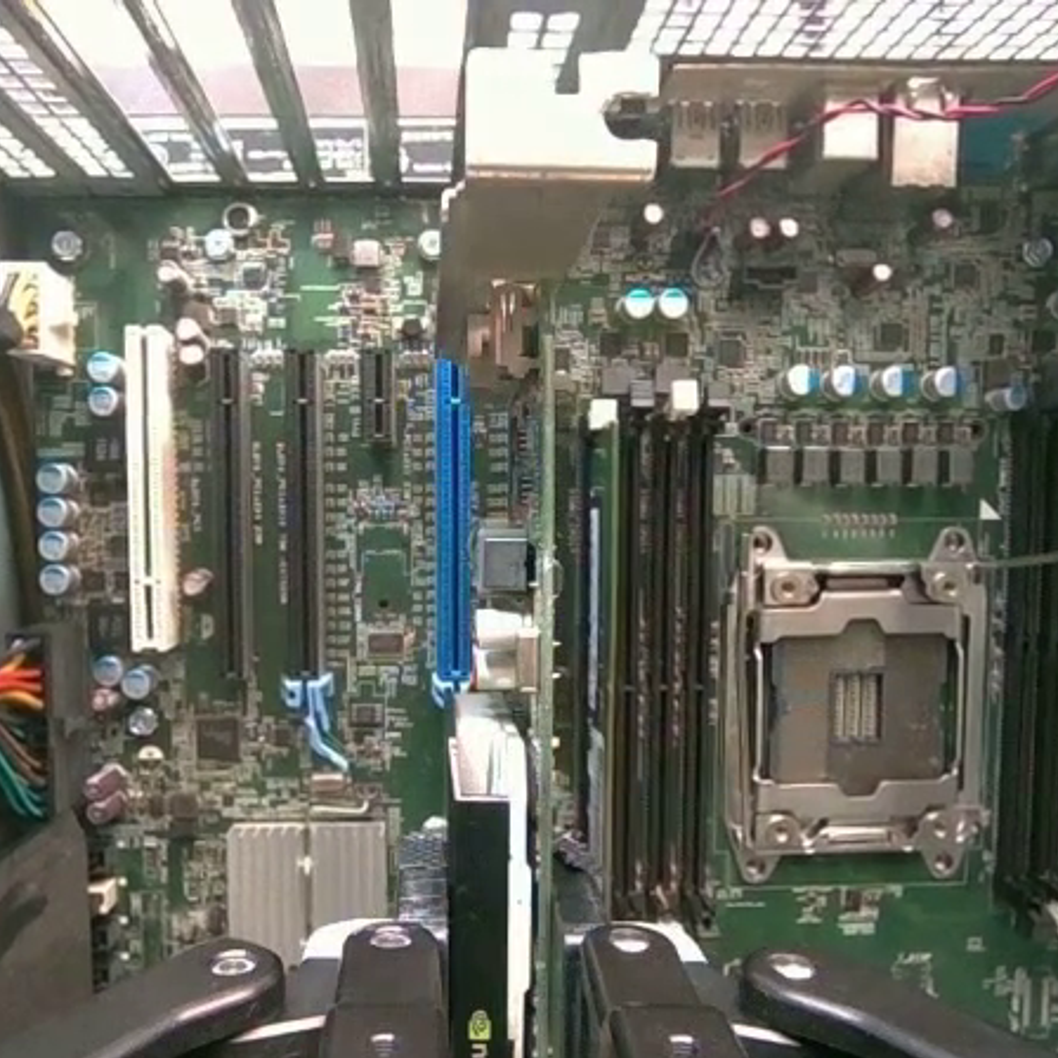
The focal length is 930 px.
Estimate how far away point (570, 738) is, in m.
0.264
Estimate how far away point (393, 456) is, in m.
0.260
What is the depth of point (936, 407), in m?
0.262
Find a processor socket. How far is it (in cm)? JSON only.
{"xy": [858, 660], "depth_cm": 26.5}
